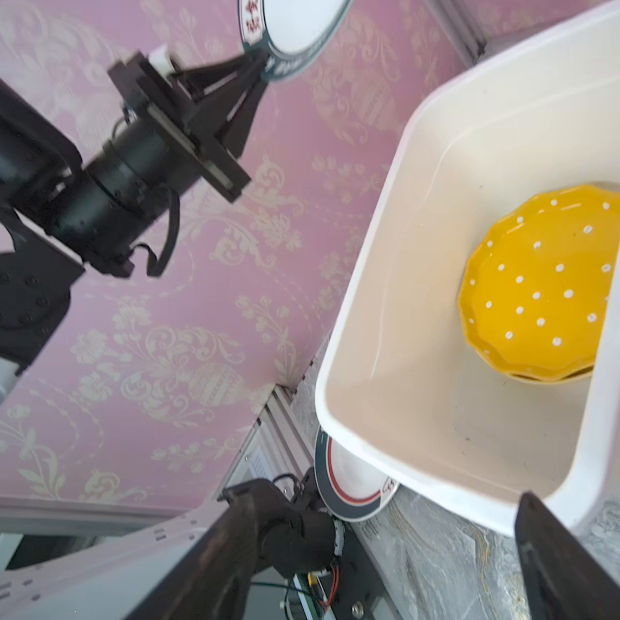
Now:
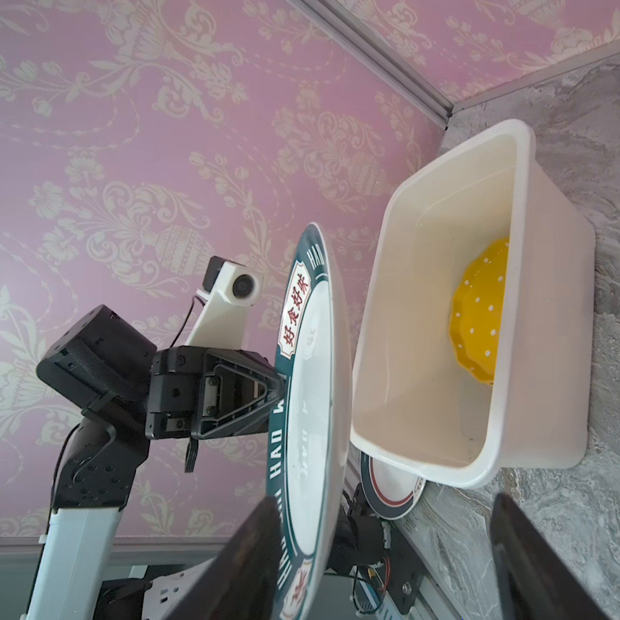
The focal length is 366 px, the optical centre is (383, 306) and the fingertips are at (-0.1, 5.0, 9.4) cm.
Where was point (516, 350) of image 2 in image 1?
out of view
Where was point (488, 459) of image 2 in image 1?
[585, 489]
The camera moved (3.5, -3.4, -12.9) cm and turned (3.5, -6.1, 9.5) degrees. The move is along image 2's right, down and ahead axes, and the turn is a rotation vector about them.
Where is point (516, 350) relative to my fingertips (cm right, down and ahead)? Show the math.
In image 1: out of view, so can't triangulate
Estimated depth: about 29.1 cm
Right of the camera: about 10.6 cm
Down from the camera: about 3.3 cm
Offset = (right, down, depth) - fingertips = (10.6, 3.3, 29.1) - (-0.1, 5.0, 9.4) = (10.7, -1.7, 19.7) cm
Would closing now pinch that exact spot? no
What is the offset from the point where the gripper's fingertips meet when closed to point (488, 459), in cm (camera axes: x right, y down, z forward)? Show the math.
In image 1: (585, 489)
Lens distortion: small
Corrected for the turn = (585, 489) rotated by (-3.5, 6.1, -9.5) degrees = (680, 489)
Parallax in x = 680 - 488 = 192 px
Pixels from centre = 680 - 383 = 297 px
Depth = (focal length * move right - pixels from centre * move ahead) / parallax = (366 * 3.5 - 297 * (-12.9)) / 192 = (1281 - (-3831.3)) / 192 = 5112.3 / 192 = 26.6 cm
Right of the camera: about 7.6 cm
Down from the camera: about 10.5 cm
Offset = (right, down, depth) - fingertips = (7.6, 10.5, 26.6) - (-0.1, 5.0, 9.4) = (7.7, 5.5, 17.2) cm
Would closing now pinch that exact spot? no
